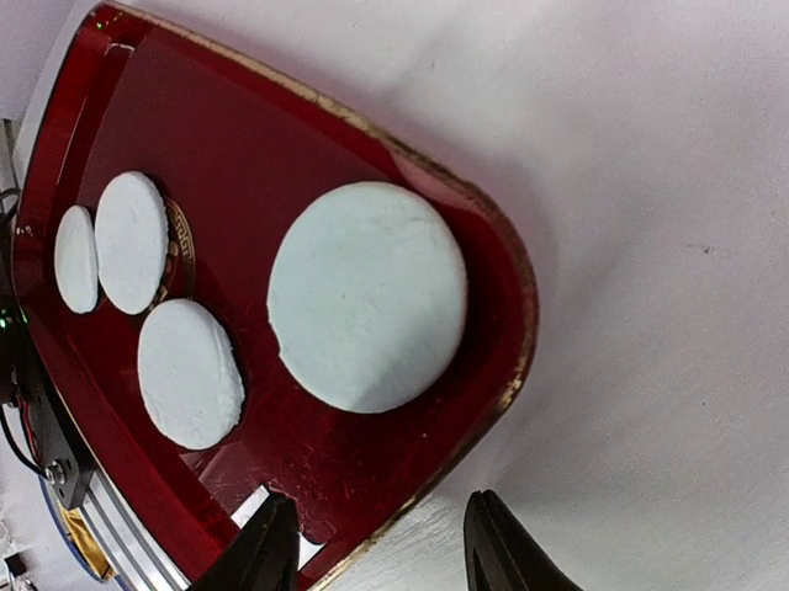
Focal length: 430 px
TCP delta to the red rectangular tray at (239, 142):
Left by 5 centimetres, up by 8 centimetres, forward by 7 centimetres
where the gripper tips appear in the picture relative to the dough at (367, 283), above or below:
Below
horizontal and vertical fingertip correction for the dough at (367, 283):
Left by 1 centimetre, up by 5 centimetres
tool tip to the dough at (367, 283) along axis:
3 centimetres
